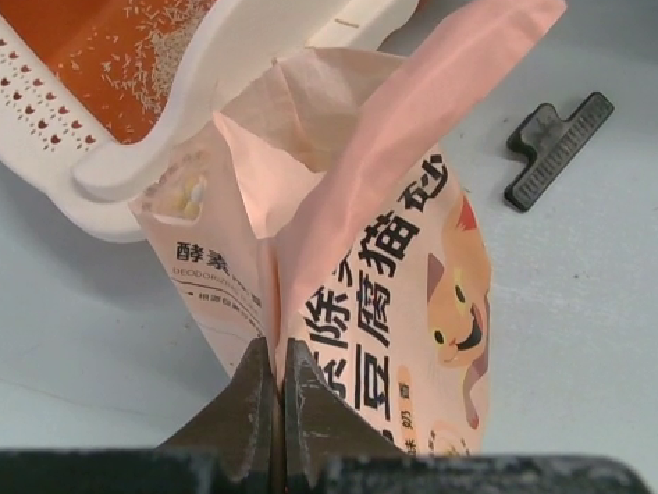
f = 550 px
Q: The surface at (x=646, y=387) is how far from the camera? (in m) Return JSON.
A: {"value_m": 0.37}
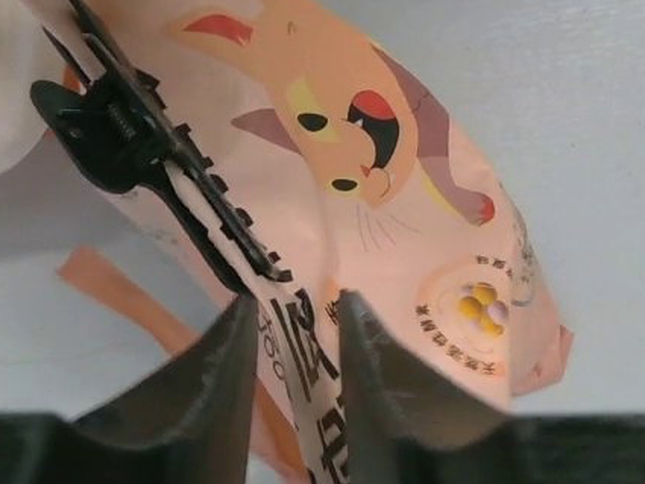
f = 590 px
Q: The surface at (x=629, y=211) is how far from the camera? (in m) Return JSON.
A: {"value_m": 0.28}
